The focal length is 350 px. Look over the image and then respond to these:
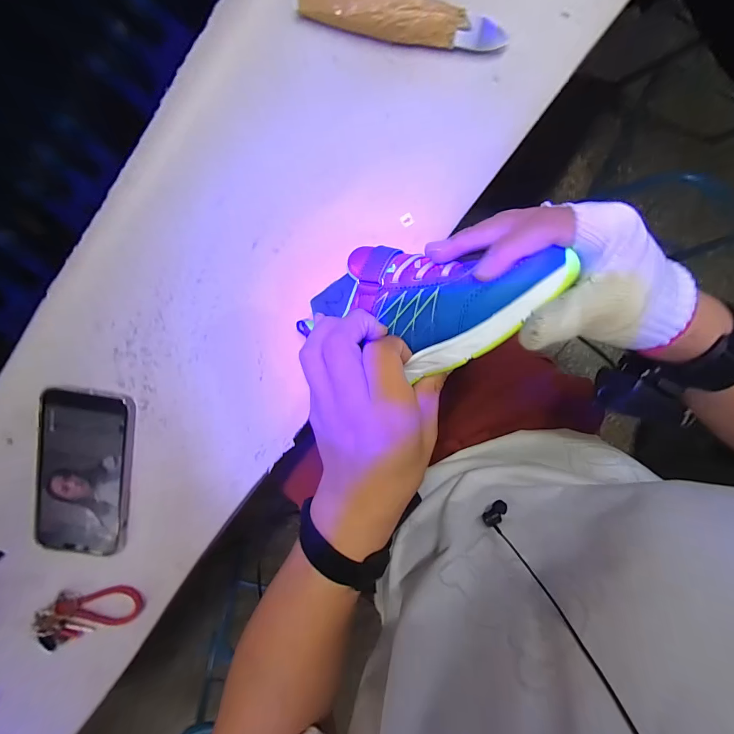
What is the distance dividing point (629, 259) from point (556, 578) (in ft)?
0.68

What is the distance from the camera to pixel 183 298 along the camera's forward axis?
12.57 inches

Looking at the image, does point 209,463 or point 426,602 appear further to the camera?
point 209,463

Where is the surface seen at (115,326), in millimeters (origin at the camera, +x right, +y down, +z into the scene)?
(-229, -37, 322)

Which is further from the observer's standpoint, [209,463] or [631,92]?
[631,92]

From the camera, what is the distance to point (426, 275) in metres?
0.24

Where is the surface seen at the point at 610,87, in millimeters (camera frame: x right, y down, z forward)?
(637, -730, 923)

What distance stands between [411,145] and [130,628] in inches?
21.36

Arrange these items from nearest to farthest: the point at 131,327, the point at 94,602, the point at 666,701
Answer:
the point at 666,701 < the point at 131,327 < the point at 94,602

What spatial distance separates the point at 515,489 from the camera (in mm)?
347

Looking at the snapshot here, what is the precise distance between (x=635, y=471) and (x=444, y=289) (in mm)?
277

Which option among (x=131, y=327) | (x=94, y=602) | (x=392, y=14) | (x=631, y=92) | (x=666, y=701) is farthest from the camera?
(x=631, y=92)

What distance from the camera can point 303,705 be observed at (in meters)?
0.27

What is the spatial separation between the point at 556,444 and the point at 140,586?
45.7 centimetres

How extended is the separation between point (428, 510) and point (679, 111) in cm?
130.7

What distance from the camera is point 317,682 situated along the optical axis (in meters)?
0.28

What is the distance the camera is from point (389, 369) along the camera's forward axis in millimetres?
209

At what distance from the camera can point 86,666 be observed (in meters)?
0.37

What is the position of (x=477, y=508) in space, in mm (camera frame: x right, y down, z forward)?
(106, 136, 339)

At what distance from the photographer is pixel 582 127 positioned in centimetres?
99.2

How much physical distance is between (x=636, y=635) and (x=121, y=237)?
454 mm

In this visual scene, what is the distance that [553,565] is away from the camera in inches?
9.80

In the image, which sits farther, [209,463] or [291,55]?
[209,463]
